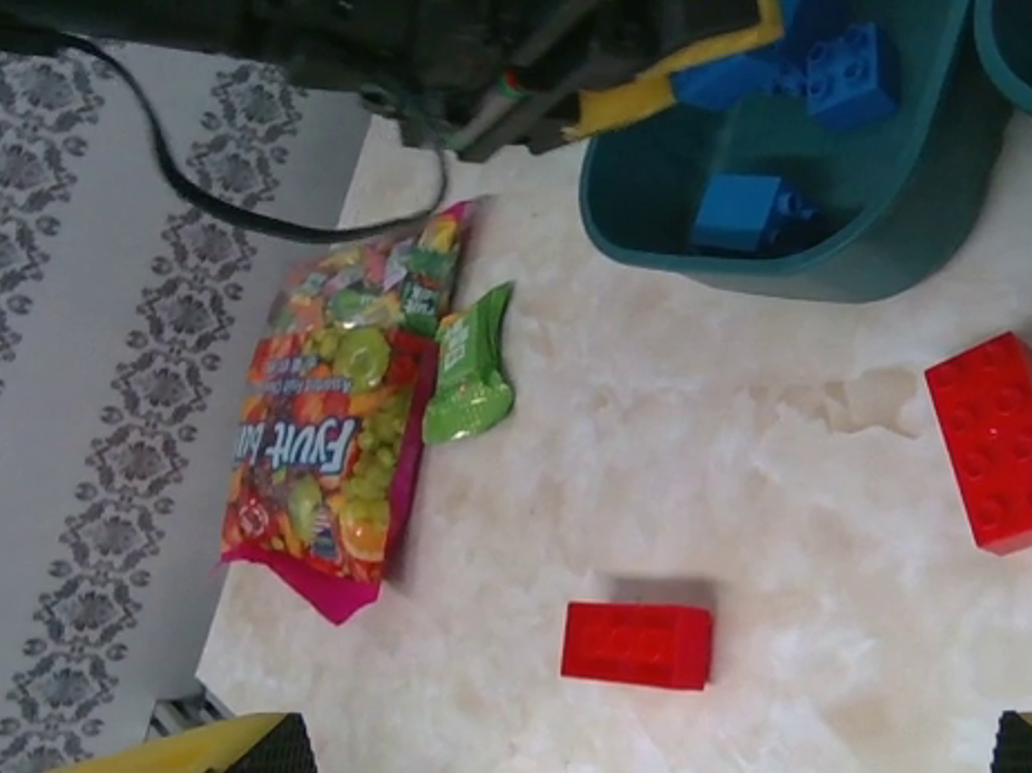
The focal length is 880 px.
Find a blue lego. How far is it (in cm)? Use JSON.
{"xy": [852, 68], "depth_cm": 34.5}
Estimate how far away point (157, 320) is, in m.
0.670
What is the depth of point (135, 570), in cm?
68.0
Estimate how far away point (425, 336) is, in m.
0.526
